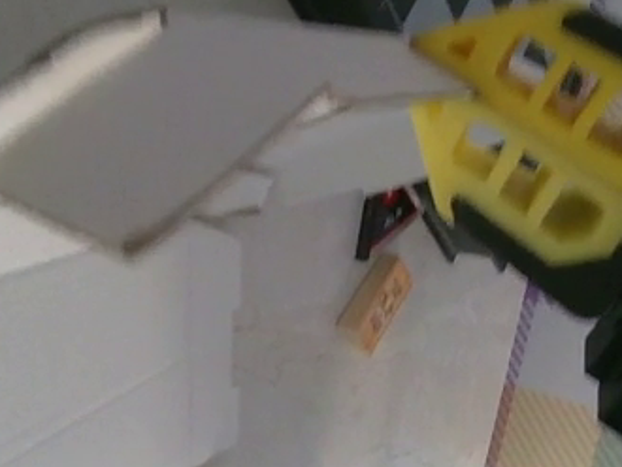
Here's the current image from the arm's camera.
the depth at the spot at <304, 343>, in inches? 16.6 in
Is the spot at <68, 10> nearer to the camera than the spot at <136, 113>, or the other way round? the spot at <136, 113>
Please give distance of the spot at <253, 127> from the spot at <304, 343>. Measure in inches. 13.8 in
